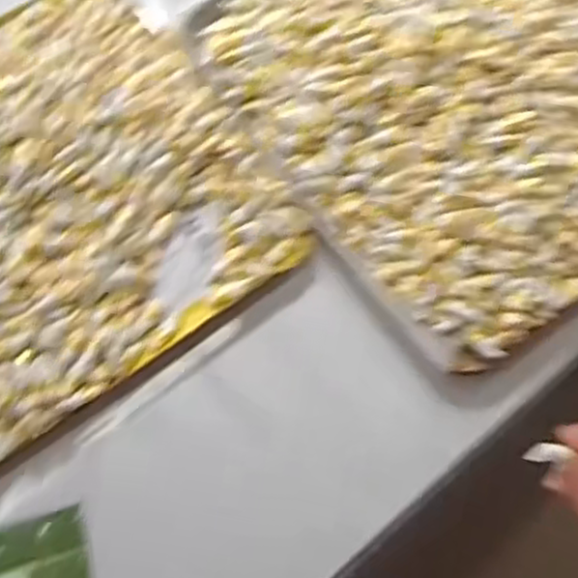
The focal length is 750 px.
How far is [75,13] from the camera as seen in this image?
38.4cm

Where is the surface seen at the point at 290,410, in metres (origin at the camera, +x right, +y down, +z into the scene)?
(0.000, 0.057, 0.363)

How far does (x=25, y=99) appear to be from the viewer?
1.162ft

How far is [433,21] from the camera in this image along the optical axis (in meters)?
0.38

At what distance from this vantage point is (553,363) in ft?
1.21

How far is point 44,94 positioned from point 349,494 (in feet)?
0.79

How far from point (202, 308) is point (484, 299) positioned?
0.13 metres

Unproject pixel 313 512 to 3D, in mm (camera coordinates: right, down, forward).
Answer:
(11, 103, 356)

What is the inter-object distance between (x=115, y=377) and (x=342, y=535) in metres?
0.13

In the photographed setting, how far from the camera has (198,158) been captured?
363mm

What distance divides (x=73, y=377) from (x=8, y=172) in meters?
0.10

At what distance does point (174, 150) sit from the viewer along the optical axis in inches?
14.18

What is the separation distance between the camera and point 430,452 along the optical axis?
0.35 metres

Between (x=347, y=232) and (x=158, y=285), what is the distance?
0.10m

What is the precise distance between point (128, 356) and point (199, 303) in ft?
0.14

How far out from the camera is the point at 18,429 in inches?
12.61

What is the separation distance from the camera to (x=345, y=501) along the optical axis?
0.36 m

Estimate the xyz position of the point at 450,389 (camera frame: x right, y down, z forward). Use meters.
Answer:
(0.074, 0.045, 0.357)

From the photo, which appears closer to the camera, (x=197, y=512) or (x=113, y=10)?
(x=197, y=512)
